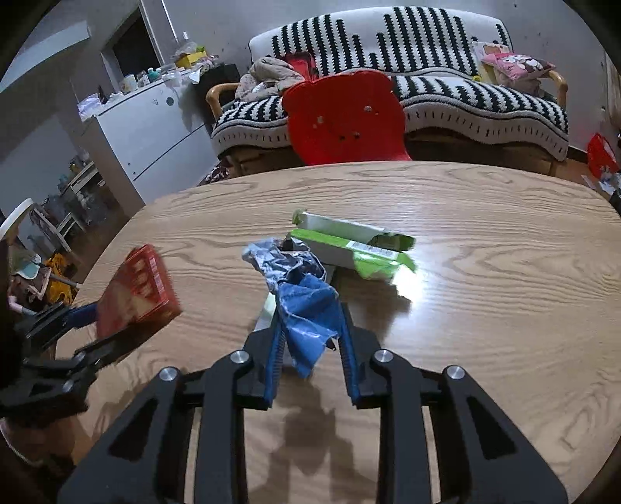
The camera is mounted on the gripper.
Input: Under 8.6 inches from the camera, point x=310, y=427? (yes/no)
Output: yes
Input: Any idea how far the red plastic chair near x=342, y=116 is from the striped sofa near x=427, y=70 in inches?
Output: 31.3
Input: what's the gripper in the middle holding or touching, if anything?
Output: it seems to have a crumpled blue and silver wrapper between its jaws.
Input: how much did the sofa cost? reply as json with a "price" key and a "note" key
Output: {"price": null, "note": "can't tell the price from a photo"}
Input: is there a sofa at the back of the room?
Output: yes, there is
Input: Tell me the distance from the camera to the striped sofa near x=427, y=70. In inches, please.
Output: 33.0
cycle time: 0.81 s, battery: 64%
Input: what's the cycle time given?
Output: the cycle time is 0.81 s.
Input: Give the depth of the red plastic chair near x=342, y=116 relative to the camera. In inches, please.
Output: 23.4
